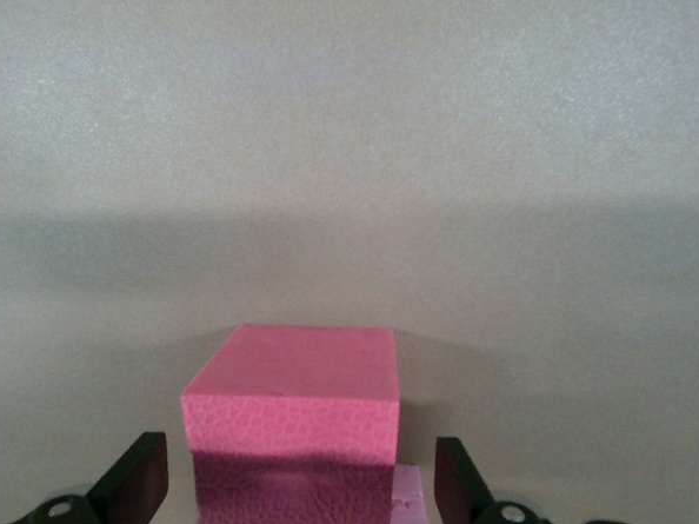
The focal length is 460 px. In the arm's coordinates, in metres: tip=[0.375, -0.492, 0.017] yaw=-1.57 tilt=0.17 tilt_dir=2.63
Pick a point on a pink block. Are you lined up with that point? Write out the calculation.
Pink block: at (292, 406)
Spot straight below the gripper: (302, 460)
Error right in the image ≈ 0.004 m
Error up in the image ≈ 0.039 m
Image right, in the arm's axes = (cos(yaw), sin(yaw)) = (cos(-1.57), sin(-1.57)) = (0.001, -1.000)
Image up, in the arm's axes = (-sin(yaw), cos(yaw)) = (1.000, 0.001)
Move = error right × image right + error up × image up = 0.004 × (0.001, -1.000) + 0.039 × (1.000, 0.001) = (0.039, -0.004) m
Goal = tip + move = (0.375, -0.492) + (0.039, -0.004) = (0.414, -0.496) m
Length of the move = √(0.039² + (-0.004)²) = 0.039 m
Lined up (within 0.02 m)? 0.039 ≥ 0.02, so no
